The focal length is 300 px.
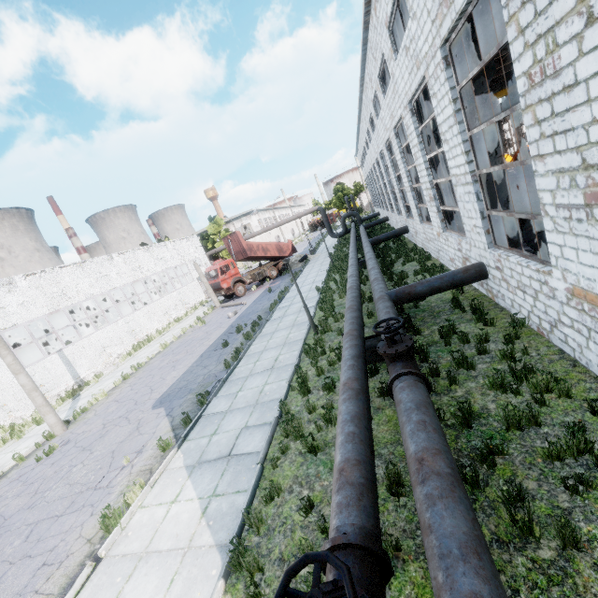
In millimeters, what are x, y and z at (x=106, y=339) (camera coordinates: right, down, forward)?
(-14630, 3097, 22781)

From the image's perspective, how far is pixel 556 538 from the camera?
138 inches

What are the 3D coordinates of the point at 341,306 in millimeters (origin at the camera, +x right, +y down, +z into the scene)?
(2049, 383, 14414)

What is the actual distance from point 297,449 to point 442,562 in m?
4.19

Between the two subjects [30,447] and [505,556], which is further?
[30,447]

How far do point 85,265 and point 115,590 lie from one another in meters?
23.6

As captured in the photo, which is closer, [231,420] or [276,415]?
[276,415]

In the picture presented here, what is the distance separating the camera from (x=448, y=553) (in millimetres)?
2684

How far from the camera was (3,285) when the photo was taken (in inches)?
695

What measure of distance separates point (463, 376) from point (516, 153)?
3510 cm

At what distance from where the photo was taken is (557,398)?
5.23 meters

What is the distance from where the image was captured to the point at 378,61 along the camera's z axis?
13586mm

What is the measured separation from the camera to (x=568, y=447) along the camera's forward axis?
4.25 m

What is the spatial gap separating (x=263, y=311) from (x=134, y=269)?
15407 millimetres

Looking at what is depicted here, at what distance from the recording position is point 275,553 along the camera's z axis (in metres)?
4.62

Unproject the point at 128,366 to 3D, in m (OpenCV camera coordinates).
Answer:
(-11.42, 4.53, 20.02)

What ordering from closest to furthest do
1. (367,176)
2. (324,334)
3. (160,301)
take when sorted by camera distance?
(324,334) → (160,301) → (367,176)

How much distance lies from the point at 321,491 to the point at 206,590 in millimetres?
2200

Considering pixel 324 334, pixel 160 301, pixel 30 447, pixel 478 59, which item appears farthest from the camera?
pixel 160 301

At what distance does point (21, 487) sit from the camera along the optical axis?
988 centimetres

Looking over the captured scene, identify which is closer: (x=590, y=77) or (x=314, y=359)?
(x=590, y=77)

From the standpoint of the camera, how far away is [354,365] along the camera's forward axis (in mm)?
6344

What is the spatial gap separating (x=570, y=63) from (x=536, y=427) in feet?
17.0
